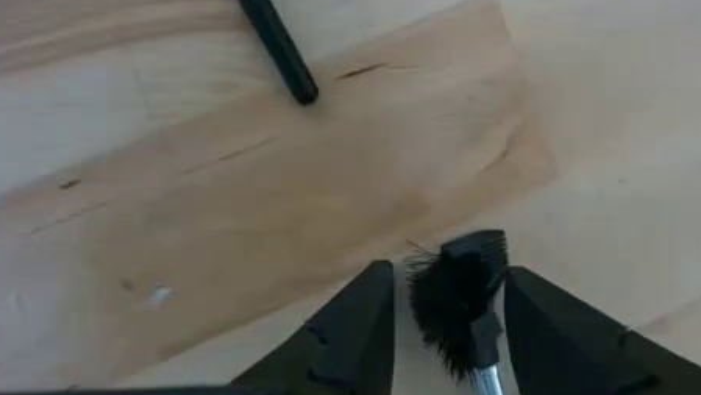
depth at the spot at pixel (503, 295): 4.0 inches
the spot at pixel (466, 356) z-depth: 4.5 inches
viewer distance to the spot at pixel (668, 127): 4.4 inches
